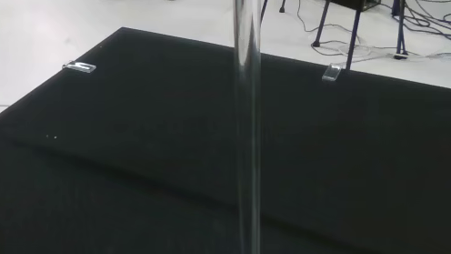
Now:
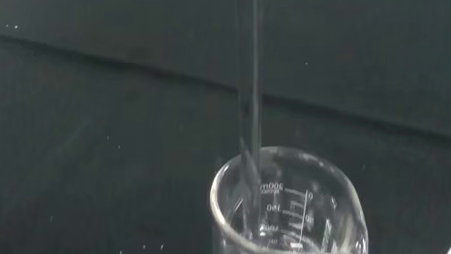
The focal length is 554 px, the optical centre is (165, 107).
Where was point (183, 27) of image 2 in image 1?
[207, 146]
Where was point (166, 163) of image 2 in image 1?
out of view
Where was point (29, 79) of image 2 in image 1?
[67, 193]
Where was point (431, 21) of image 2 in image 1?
[434, 153]
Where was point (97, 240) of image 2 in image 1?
out of view
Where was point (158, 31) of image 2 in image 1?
[184, 149]
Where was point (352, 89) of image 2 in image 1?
[362, 220]
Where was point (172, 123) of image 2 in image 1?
[198, 246]
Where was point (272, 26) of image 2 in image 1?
[288, 150]
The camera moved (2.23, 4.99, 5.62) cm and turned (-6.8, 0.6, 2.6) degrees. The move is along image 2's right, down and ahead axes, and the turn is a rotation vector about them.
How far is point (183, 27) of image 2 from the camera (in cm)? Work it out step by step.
Match in image 1: (207, 146)
Lens distortion: small
Corrected for the turn = (207, 146) rotated by (6.8, -0.6, -2.6) degrees = (201, 78)
Parallax in y = 78 - 27 = 51 px
Pixels from centre = 78 - 107 = -29 px
Depth = (focal length × move down - pixels from centre × move ahead) / parallax = (554 × 4.99 - (-29) × 5.62) / 51 = (2764.46 - (-162.98)) / 51 = 2927.44 / 51 = 57.4 cm
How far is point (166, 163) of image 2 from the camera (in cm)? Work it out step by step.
Match in image 1: out of view, so can't triangulate
Depth by eye ≈ 41.4 cm
